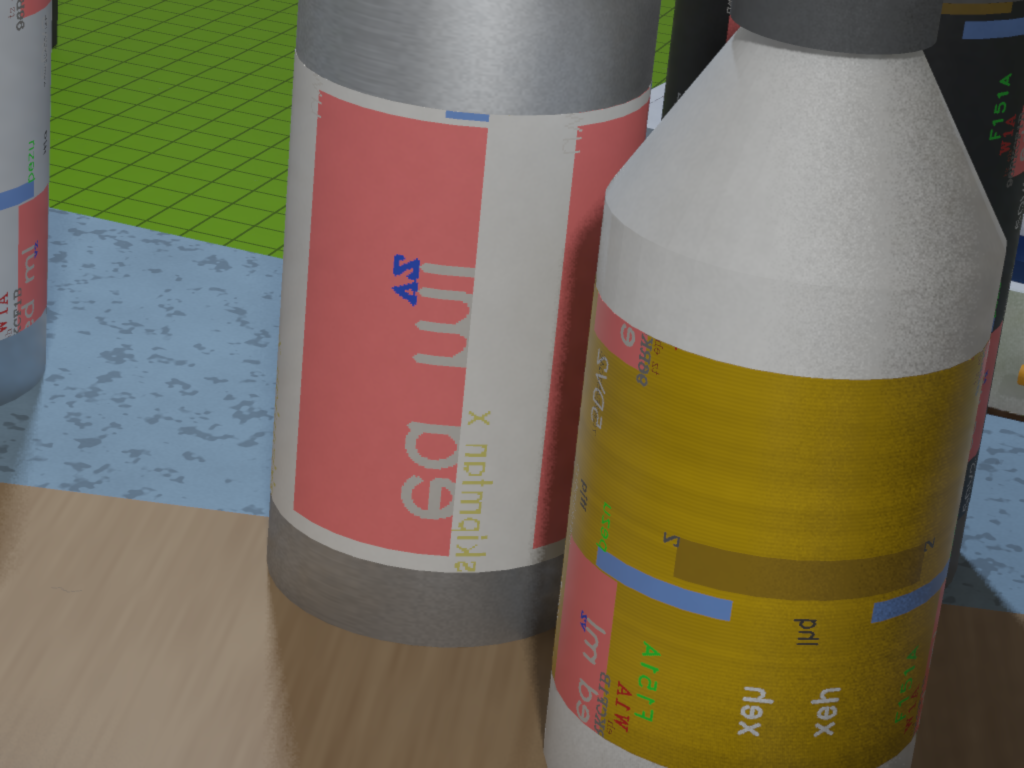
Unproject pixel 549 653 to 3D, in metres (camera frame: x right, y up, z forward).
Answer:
(0.007, -0.048, 0.420)

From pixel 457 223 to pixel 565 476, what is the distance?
54 mm

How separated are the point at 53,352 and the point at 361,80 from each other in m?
0.165

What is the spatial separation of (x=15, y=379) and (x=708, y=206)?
8.31 inches

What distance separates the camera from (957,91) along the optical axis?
40.3cm

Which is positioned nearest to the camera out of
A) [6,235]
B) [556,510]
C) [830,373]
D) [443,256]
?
[830,373]

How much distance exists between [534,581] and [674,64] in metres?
0.096

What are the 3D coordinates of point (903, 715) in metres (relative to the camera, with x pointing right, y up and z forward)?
(0.061, -0.051, 0.367)

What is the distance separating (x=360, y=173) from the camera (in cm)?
38.9

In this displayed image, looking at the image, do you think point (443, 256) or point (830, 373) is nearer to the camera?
point (830, 373)

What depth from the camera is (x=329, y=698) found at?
1.310 feet

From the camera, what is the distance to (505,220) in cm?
38.8

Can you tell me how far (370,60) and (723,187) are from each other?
2.97 inches

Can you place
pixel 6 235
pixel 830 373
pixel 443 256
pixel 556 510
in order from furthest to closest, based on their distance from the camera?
pixel 6 235, pixel 556 510, pixel 443 256, pixel 830 373

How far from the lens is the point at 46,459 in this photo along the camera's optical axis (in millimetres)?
474

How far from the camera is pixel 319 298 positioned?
0.403 meters

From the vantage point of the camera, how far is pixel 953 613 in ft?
1.470

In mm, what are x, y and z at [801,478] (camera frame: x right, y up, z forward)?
(41, -13, 339)

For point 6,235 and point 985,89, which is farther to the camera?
point 6,235

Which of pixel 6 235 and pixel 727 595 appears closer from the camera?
pixel 727 595

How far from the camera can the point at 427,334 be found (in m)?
0.395

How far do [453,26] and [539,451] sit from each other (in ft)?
0.254

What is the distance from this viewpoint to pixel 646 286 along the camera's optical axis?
0.340 meters
